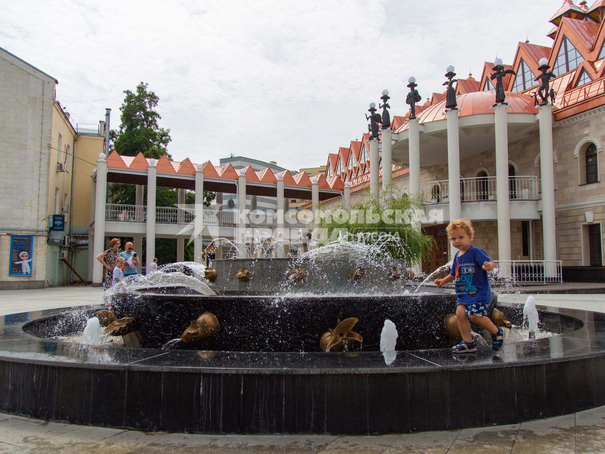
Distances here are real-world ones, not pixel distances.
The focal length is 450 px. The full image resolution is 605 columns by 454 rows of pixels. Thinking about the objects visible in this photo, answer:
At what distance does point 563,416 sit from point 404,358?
49.3 inches

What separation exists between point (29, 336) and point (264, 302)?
8.01 ft

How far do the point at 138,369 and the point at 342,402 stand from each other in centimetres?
146

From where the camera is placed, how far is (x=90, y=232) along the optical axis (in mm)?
26565

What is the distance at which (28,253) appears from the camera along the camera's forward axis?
21.6m

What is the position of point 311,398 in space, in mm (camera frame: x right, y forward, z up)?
(59, 3058, -1175)

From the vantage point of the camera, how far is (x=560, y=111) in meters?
21.6

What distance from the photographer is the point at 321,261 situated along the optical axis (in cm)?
711

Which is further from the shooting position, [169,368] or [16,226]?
[16,226]

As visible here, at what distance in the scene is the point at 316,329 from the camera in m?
4.74

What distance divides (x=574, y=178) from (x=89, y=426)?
23.2 meters

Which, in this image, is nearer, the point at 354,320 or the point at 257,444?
the point at 257,444

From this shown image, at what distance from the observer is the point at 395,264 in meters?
7.75

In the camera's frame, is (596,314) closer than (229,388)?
No

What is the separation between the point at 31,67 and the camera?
2212 cm

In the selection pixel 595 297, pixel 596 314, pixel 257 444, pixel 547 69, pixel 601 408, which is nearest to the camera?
pixel 257 444

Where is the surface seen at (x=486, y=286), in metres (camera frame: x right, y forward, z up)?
(1.53, 3.72, -0.50)

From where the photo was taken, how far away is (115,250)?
9274mm

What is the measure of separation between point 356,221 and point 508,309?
384 inches

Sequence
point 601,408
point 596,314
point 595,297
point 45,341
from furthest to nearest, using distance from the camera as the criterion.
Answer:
point 595,297 → point 596,314 → point 45,341 → point 601,408

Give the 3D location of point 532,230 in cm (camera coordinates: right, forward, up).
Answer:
(1171, 2260, -19)

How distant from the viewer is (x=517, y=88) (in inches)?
1159

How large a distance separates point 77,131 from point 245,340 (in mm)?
29762
